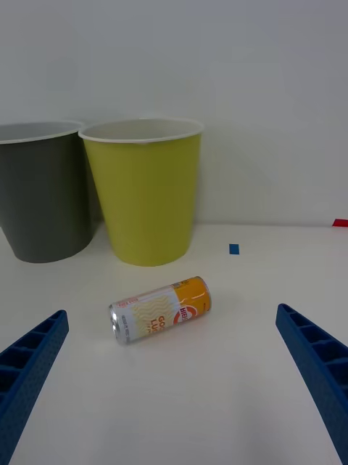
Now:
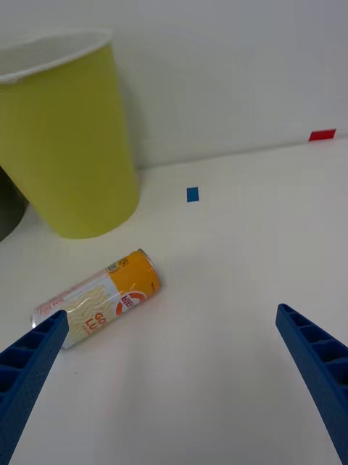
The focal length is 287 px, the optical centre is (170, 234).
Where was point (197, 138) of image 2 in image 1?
[241, 207]
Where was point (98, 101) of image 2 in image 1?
[186, 165]
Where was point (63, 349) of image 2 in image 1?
[128, 340]
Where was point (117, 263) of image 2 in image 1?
[179, 282]
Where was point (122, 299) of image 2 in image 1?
[180, 310]
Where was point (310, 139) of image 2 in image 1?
[334, 225]
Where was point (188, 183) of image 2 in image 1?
[231, 240]
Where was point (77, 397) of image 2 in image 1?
[135, 379]
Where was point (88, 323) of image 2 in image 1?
[152, 322]
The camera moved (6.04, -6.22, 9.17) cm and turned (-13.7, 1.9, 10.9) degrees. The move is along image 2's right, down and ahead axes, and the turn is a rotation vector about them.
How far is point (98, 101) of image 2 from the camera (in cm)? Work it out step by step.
In image 1: (186, 165)
Lens distortion: small
Without the rotation = (186, 165) rotated by (13.7, -1.9, -10.9) degrees = (156, 86)
Disparity in x = 156 - 98 = 58 px
Pixels from centre = 156 - 170 = -14 px
Depth = (focal length * move right - pixels from centre * move ahead) / disparity = (287 * 6.04 - (-14) * 9.17) / 58 = (1733.48 - (-128.38)) / 58 = 1861.86 / 58 = 32.1 cm
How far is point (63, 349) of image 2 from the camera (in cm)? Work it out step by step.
In image 1: (128, 340)
Lens distortion: small
Without the rotation = (128, 340) rotated by (13.7, -1.9, -10.9) degrees = (134, 274)
Disparity in y = 274 - 349 = -75 px
Pixels from centre = 274 - 234 = 40 px
Depth = (focal length * move down - pixels from centre * move ahead) / disparity = (287 * (-6.22) - 40 * 9.17) / (-75) = (-1785.14 - 366.8) / (-75) = -2151.94 / (-75) = 28.7 cm
